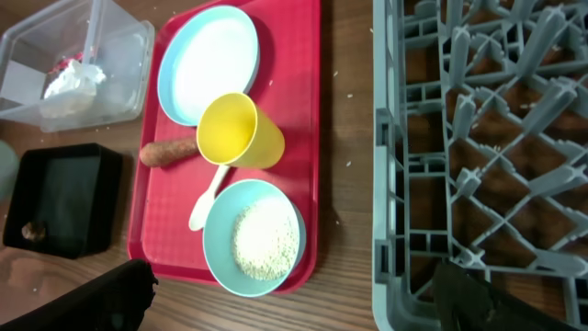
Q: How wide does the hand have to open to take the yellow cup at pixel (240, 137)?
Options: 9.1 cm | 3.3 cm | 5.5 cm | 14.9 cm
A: 9.1 cm
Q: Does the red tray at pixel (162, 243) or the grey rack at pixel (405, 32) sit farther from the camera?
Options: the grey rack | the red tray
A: the red tray
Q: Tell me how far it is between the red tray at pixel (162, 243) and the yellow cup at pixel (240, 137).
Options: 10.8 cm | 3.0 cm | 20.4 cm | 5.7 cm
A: 20.4 cm
